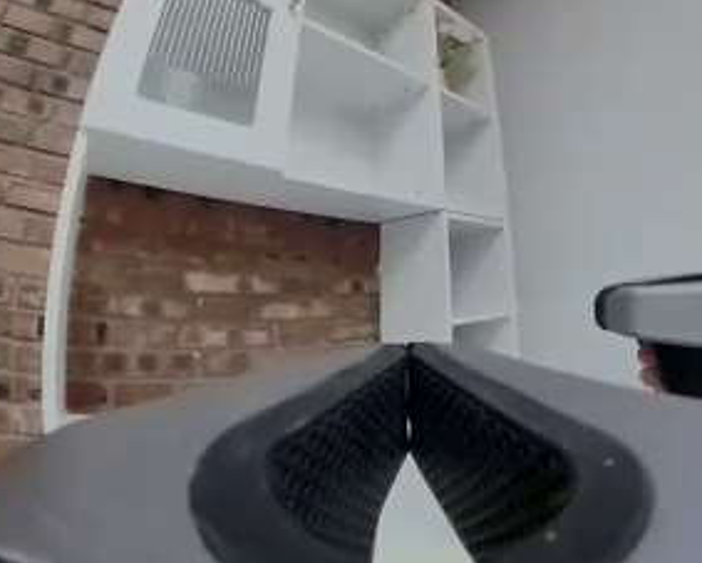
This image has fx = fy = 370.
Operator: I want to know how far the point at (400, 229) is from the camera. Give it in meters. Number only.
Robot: 0.966
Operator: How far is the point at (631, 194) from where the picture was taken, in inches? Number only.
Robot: 38.7
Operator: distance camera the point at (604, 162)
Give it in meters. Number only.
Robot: 1.039
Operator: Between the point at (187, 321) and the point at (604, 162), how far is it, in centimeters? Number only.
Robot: 128.8
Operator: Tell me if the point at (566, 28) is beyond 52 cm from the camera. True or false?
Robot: True
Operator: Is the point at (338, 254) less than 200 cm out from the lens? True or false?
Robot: True
